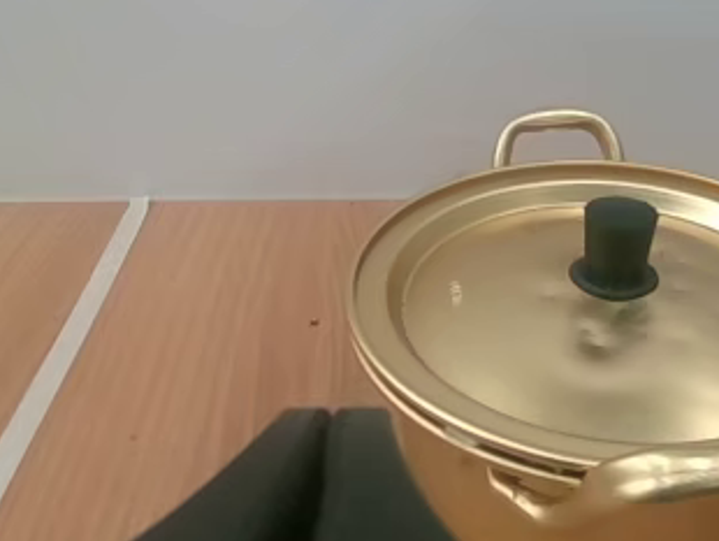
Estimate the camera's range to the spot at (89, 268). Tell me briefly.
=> Close to 17.7 inches.
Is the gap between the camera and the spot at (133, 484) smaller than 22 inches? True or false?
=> True.
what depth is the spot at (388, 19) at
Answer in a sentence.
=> I'd estimate 17.5 inches.
